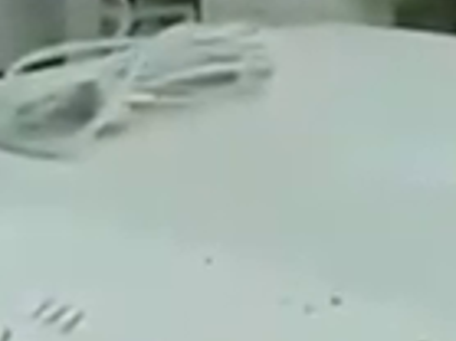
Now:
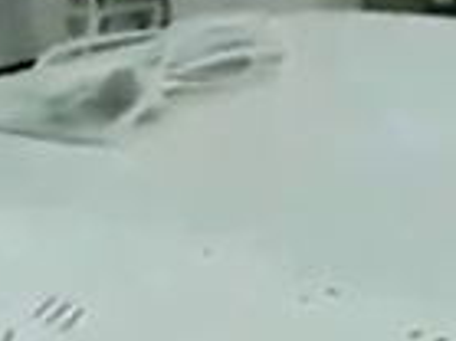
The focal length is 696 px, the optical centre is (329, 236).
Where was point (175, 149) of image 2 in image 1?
[127, 168]
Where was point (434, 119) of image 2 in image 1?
[414, 147]
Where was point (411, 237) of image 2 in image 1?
[337, 287]
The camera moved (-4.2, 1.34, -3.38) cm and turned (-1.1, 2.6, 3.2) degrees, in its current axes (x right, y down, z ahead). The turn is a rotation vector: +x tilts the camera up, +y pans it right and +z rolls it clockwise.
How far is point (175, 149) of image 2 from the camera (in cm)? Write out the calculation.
In image 1: (127, 168)
Lens distortion: too large to triangulate
Depth ≈ 41.4 cm
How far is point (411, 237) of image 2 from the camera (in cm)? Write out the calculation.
In image 1: (337, 287)
Lens distortion: small
Without the rotation = (337, 287) rotated by (1.1, -2.6, -3.2) degrees = (308, 274)
Parallax in x = 308 − 411 = -103 px
Pixels from centre = 308 − 329 = -21 px
Depth = (focal length × move right − pixels from centre × move ahead) ÷ parallax = (696 × (-4.2) − (-21) × (-3.38)) ÷ (-103) = (-2923.2 − 70.98) ÷ (-103) = -2994.18 ÷ (-103) = 29.1 cm
